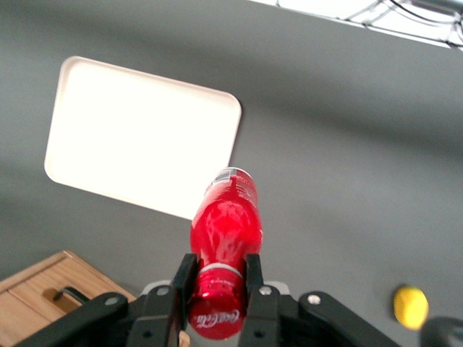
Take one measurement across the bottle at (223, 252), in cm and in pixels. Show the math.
Physical span ≈ 3.8 cm
Edge pixels: (192, 252), (258, 254)
Apparent span = √((258 − 192)² + (254 − 252)²) = 66 px
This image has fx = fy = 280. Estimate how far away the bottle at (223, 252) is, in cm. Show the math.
Depth = focal length × physical span / apparent span = 280 × 3.8 / 66 = 16.1 cm
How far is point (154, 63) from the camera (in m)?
0.571
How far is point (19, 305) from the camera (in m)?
0.461
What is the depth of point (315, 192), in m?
0.576
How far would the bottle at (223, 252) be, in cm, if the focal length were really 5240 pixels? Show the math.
Depth = focal length × physical span / apparent span = 5240 × 3.8 / 66 = 301.7 cm
